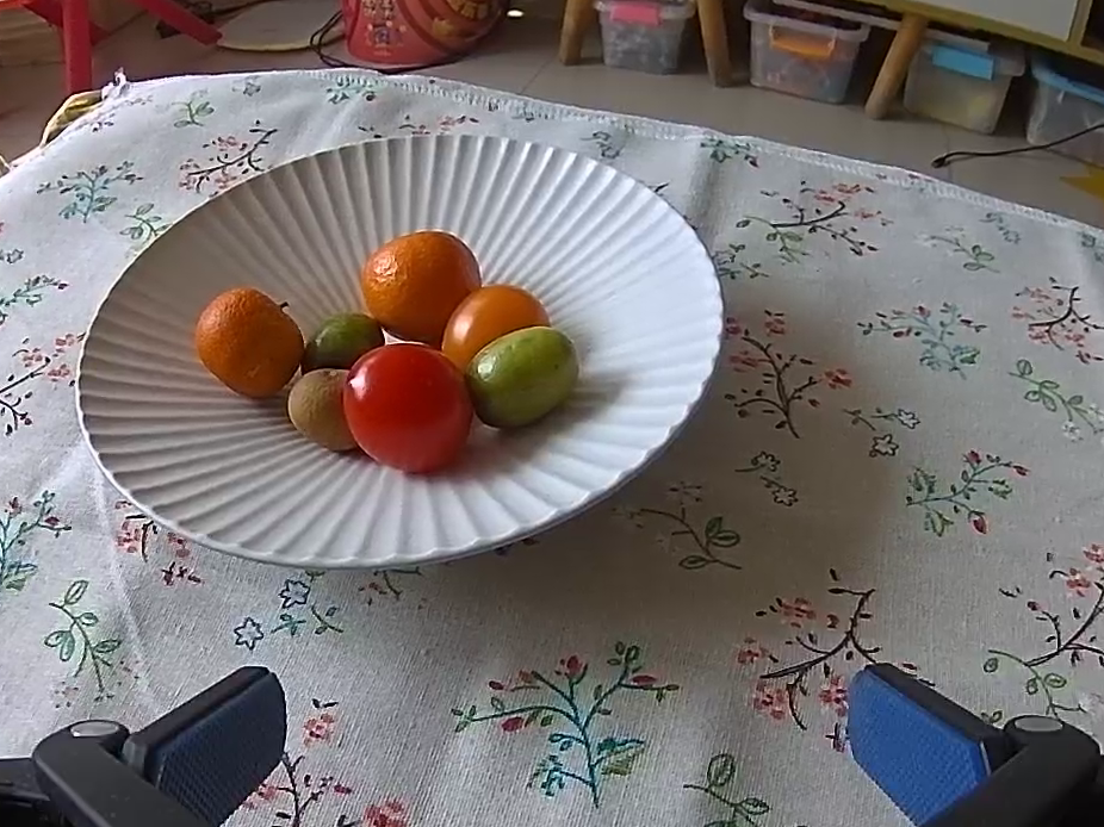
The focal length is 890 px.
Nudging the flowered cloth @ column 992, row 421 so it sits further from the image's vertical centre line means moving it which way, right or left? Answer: right
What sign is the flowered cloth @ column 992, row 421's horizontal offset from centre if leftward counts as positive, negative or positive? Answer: negative
